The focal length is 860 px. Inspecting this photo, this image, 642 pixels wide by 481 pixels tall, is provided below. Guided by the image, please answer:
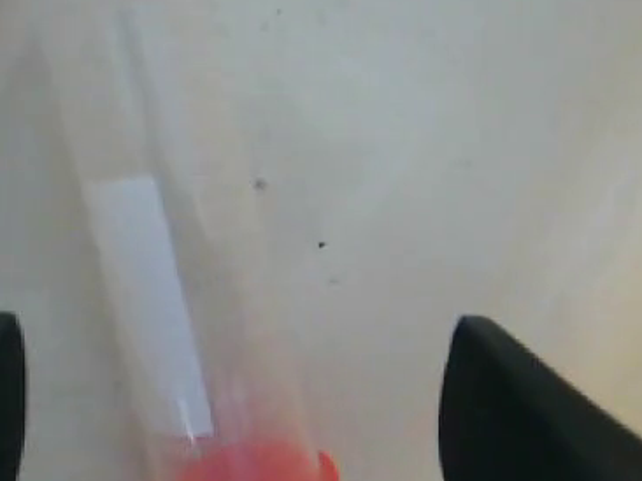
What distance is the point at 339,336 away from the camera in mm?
166

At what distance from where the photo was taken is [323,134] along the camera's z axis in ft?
0.503

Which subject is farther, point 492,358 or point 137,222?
point 137,222

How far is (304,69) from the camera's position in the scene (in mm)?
149

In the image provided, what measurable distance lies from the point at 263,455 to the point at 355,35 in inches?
3.07

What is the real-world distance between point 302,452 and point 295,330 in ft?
0.077

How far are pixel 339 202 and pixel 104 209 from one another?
0.042 m

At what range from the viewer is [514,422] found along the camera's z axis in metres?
0.100

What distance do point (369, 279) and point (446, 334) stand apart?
2.0 cm

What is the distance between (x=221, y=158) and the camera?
0.489 feet

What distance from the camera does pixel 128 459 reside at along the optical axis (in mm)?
161

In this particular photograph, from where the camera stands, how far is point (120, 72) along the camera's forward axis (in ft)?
0.461

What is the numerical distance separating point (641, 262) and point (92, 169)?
10.7cm

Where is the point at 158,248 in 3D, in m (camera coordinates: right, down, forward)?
(-0.028, 0.001, 0.150)

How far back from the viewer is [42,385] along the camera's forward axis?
153mm

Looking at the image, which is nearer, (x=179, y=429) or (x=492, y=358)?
(x=492, y=358)

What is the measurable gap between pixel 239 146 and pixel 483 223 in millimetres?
49

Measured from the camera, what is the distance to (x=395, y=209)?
0.530 ft

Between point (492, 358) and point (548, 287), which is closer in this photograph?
point (492, 358)

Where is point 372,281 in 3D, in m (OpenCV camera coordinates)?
(0.010, 0.008, 0.165)

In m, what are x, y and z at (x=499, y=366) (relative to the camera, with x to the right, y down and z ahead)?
(0.021, 0.014, 0.106)
